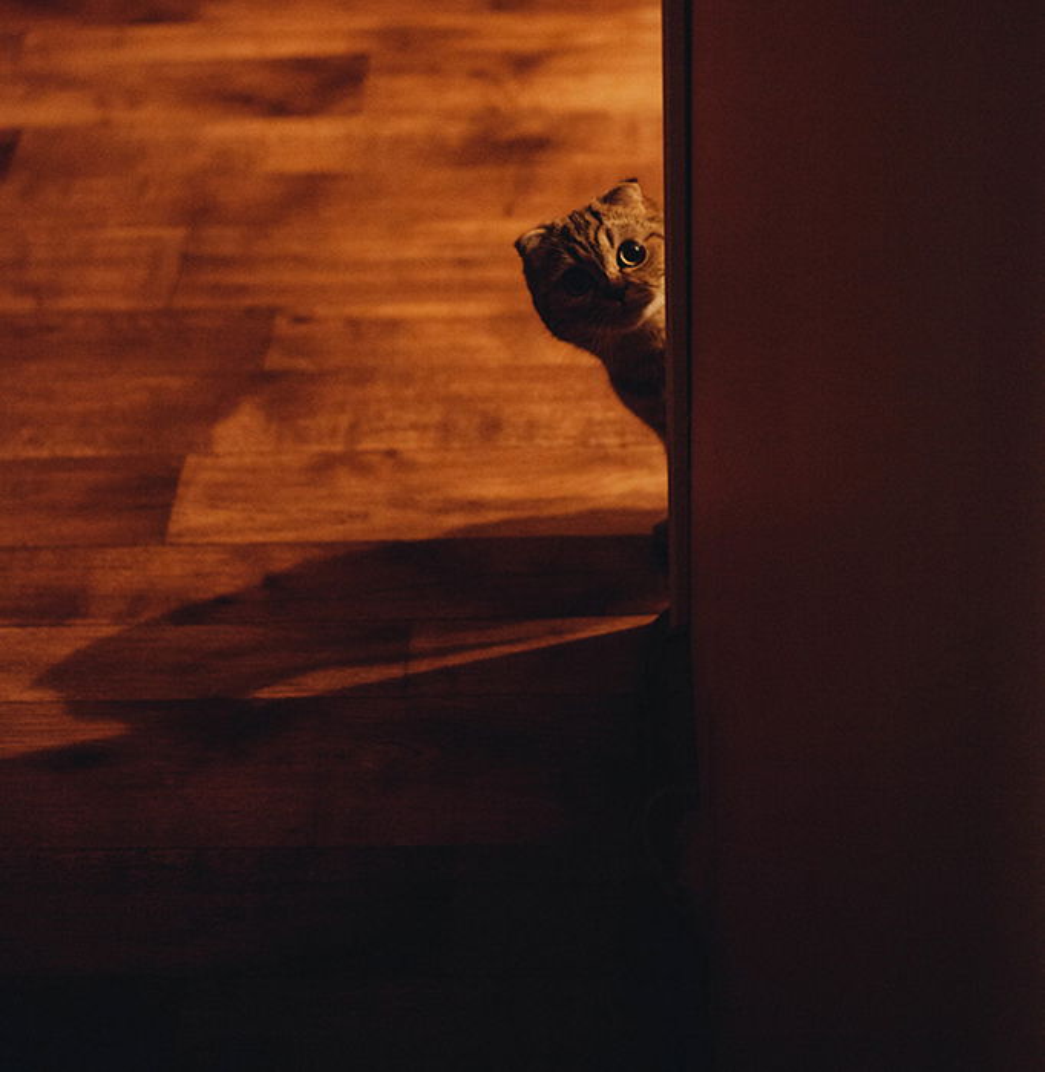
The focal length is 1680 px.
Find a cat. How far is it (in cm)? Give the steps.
Location: (607, 290)
Opposite edges: (583, 210), (662, 440)
Apparent size = sqrt((662 - 583)^2 + (440 - 210)^2) = 243 px
Real size ≈ 18.0 cm
Distance from the camera = focal length * real size / apparent size = 1680 * 18.0 / 243 = 124.4 cm
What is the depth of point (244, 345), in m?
1.523
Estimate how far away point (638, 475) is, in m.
1.419
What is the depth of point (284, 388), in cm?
149.3
